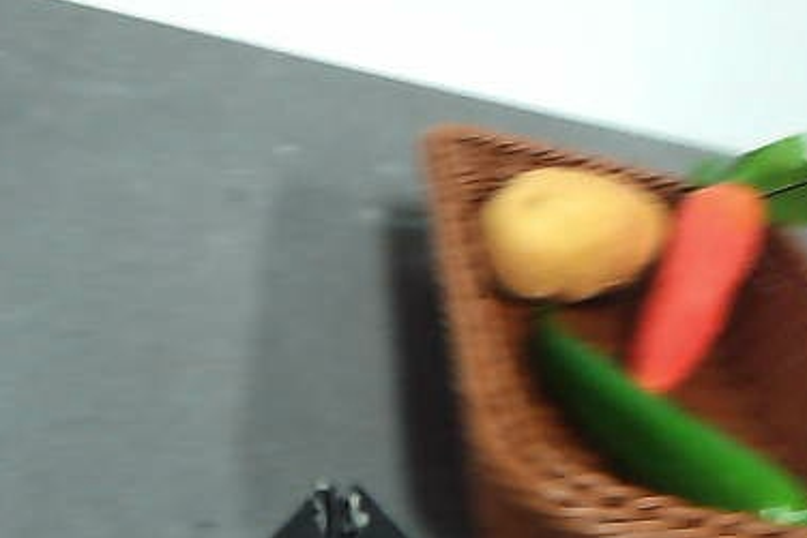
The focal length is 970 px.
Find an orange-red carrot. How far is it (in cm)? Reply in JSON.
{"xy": [694, 286], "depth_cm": 43.0}
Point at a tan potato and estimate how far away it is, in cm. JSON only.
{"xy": [571, 228], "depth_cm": 42.7}
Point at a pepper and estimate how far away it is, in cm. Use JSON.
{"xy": [666, 434], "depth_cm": 34.3}
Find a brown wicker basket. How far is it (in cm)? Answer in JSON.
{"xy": [604, 517], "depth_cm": 25.2}
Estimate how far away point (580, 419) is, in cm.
36.9
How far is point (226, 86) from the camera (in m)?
0.637
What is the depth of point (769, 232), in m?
0.484
